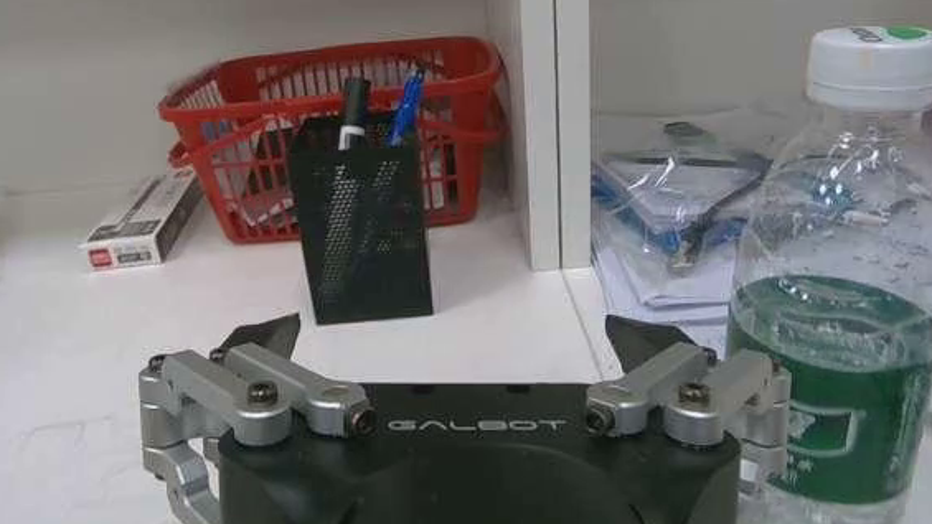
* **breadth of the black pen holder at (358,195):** 2.7 in
